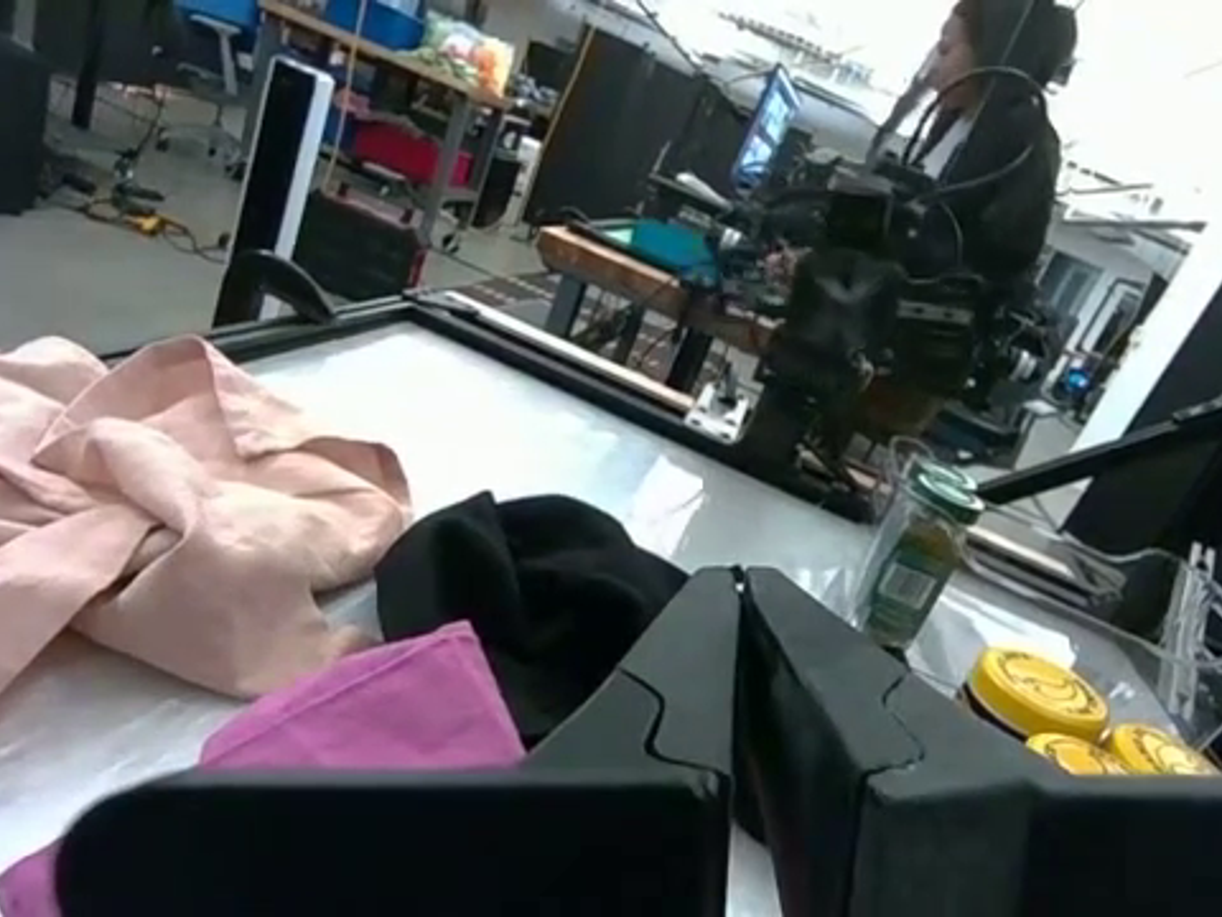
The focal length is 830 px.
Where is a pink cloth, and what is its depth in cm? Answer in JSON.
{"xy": [128, 505], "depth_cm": 30.7}
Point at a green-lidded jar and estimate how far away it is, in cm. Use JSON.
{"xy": [920, 546], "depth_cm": 51.9}
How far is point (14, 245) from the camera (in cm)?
252.8
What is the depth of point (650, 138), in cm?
350.8
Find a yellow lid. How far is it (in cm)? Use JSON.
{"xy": [1027, 689], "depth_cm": 29.9}
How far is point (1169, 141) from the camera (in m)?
3.968
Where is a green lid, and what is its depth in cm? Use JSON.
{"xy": [935, 492], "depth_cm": 51.4}
